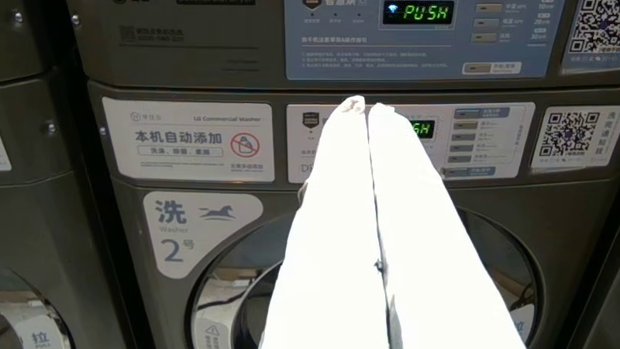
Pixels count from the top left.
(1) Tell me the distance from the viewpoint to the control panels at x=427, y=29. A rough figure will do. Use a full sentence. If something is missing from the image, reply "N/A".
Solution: From the viewpoint of this photo, the control panels at x=427, y=29 is 499 mm away.
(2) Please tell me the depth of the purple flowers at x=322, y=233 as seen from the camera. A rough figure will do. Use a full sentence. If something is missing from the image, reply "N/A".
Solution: N/A
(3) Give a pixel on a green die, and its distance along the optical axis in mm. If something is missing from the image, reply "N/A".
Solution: N/A
